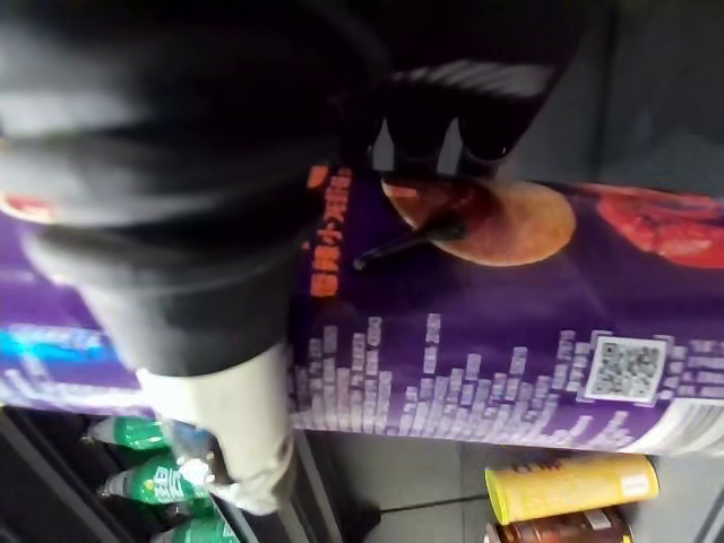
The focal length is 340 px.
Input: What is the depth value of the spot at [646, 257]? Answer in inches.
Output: Approximately 3.0 inches.
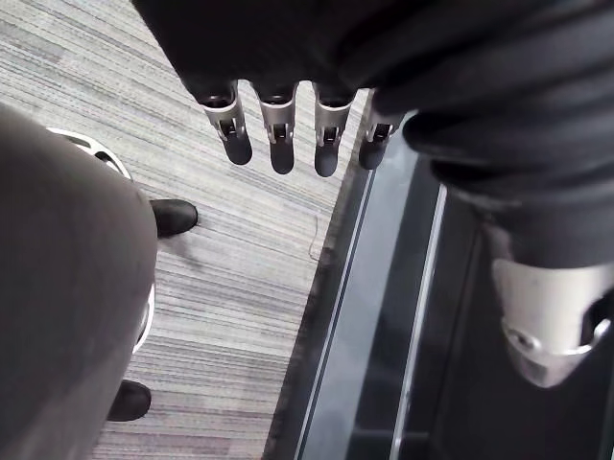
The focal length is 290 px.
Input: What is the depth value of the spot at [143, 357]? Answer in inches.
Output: Approximately 21.6 inches.
